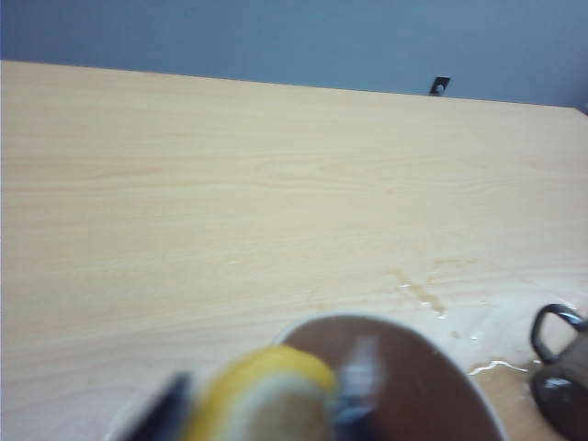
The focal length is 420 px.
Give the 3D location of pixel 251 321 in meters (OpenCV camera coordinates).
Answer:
(-0.029, 0.057, 0.240)

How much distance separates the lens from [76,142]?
1.082ft

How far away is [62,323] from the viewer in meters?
0.211

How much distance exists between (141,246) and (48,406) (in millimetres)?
105

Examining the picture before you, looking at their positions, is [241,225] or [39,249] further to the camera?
[241,225]

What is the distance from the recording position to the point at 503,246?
1.206 ft

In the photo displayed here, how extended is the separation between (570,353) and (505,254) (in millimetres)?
138

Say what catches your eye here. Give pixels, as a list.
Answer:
- lemon slice (265, 395)

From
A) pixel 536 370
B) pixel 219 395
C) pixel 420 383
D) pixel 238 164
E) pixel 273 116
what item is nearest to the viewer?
pixel 219 395

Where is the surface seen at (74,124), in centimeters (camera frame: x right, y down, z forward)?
(-18.9, -8.1, 34.9)

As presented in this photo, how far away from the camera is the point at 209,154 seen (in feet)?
1.196

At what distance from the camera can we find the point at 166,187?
0.314 metres

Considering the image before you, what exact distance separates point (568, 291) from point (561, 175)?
24.9 centimetres

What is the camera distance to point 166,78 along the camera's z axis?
0.460 metres

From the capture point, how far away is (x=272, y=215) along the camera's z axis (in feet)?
1.051

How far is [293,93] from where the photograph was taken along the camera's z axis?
52.0 centimetres

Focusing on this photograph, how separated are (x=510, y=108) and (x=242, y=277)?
0.621 metres

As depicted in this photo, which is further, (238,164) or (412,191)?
(412,191)
